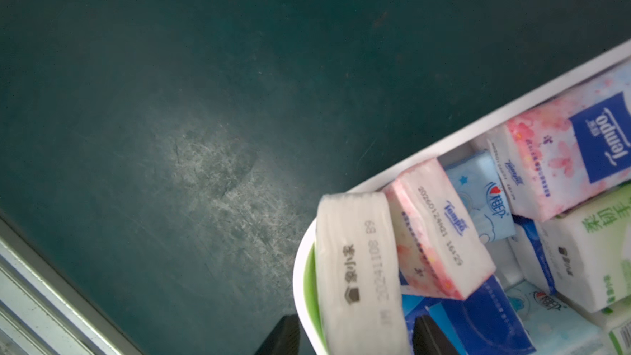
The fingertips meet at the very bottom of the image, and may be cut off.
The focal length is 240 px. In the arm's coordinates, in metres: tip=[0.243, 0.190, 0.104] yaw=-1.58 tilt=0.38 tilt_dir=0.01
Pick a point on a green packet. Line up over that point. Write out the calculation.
Green packet: pixel (356, 278)
Going straight down, the gripper lands at: (359, 336)
Gap right in the picture ≈ -0.001 m
Gap up in the picture ≈ 0.025 m
Picture right, in the arm's axes = (cos(yaw), sin(yaw)) = (cos(-1.58), sin(-1.58)) = (-0.009, -1.000)
Picture up, in the arm's axes = (-sin(yaw), cos(yaw)) = (1.000, -0.009)
Move = gap right · picture right + gap up · picture up = -0.001 · (-0.009, -1.000) + 0.025 · (1.000, -0.009) = (0.025, 0.001) m
Goal = tip + move = (0.243, 0.190) + (0.025, 0.001) = (0.268, 0.191) m
Distance to move = √(0.025² + 0.001²) = 0.025 m
Lined up already (within 0.02 m)? 0.025 ≥ 0.02, so no
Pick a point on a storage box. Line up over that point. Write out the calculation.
Storage box: pixel (300, 278)
Going straight down, the gripper lands at: (359, 336)
Gap right in the picture ≈ -0.026 m
Gap up in the picture ≈ 0.015 m
Picture right, in the arm's axes = (cos(yaw), sin(yaw)) = (cos(-1.58), sin(-1.58)) = (-0.009, -1.000)
Picture up, in the arm's axes = (-sin(yaw), cos(yaw)) = (1.000, -0.009)
Move = gap right · picture right + gap up · picture up = -0.026 · (-0.009, -1.000) + 0.015 · (1.000, -0.009) = (0.015, 0.026) m
Goal = tip + move = (0.243, 0.190) + (0.015, 0.026) = (0.258, 0.216) m
Distance to move = √(0.015² + 0.026²) = 0.030 m
Lined up already (within 0.02 m)? 0.030 ≥ 0.02, so no
